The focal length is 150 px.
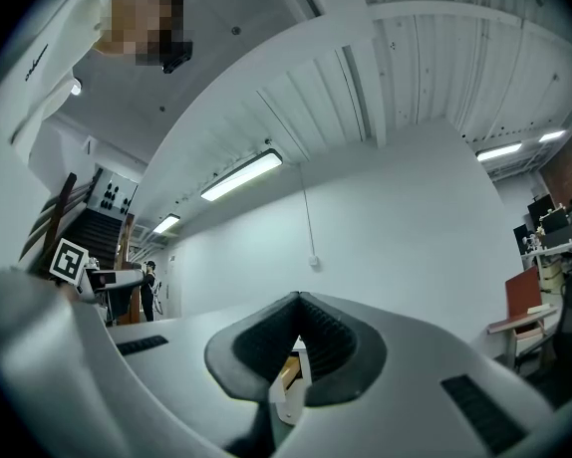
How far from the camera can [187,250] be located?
304.7 centimetres

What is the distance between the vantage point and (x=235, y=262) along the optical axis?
2089 mm

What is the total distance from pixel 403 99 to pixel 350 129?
65.6 centimetres

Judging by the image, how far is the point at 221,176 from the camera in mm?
2026

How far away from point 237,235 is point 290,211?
927 mm

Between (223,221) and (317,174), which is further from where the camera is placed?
(223,221)

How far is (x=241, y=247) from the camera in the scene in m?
2.091

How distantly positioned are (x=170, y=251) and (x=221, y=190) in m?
3.245

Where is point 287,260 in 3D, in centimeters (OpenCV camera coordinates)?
(1.4, 34.3, 163.0)

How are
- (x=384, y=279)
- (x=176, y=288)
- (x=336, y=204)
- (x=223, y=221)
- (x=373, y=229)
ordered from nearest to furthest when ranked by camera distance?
(x=384, y=279)
(x=373, y=229)
(x=336, y=204)
(x=223, y=221)
(x=176, y=288)

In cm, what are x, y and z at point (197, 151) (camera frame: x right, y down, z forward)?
(-107.1, -90.1, 156.2)

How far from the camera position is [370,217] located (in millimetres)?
1252

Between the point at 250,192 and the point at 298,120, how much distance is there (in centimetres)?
129.6

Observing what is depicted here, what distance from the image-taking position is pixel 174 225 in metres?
3.473

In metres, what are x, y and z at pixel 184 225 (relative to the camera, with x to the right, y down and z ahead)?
(-2.540, -0.065, 3.468)

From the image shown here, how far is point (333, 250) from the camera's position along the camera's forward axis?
54.26 inches

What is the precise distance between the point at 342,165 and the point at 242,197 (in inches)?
62.34

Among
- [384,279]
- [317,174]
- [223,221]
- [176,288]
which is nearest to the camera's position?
[384,279]

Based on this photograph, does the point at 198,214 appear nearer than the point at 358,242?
No

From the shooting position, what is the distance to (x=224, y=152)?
1.633 metres

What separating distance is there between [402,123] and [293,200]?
5.215 ft

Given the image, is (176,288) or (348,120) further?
(176,288)

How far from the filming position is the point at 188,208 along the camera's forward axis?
9.186 feet
